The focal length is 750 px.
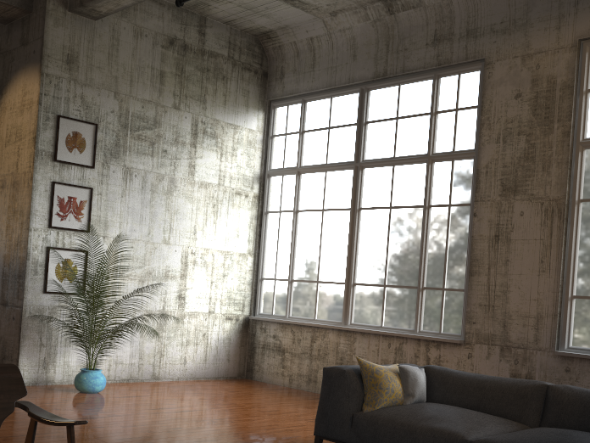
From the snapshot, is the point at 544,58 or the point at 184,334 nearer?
the point at 544,58

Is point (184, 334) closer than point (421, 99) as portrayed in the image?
No

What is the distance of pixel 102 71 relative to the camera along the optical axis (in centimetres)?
992

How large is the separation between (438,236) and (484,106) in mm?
1638

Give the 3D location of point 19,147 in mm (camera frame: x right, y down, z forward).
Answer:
(-3477, -933, 9538)

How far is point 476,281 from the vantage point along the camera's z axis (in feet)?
29.1

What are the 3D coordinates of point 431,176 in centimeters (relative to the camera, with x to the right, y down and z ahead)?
(172, -55, 961)

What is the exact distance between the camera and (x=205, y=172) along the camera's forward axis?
436 inches

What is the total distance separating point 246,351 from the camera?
11558 mm

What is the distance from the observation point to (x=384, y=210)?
33.1ft

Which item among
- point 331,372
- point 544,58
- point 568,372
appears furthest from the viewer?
point 544,58

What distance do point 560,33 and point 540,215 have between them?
79.0 inches

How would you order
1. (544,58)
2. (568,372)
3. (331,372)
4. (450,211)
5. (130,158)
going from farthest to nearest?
(130,158)
(450,211)
(544,58)
(568,372)
(331,372)

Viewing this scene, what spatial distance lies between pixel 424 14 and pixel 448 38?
51cm

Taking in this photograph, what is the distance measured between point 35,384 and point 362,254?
457cm

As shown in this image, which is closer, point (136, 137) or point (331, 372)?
point (331, 372)

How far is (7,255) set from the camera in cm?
950

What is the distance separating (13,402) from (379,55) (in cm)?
730

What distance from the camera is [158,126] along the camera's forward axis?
1051 centimetres

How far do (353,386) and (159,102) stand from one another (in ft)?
19.8

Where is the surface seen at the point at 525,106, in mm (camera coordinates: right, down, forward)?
(2620, -1293, 8735)

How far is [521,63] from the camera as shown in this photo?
8.85m

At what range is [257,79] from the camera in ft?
38.8
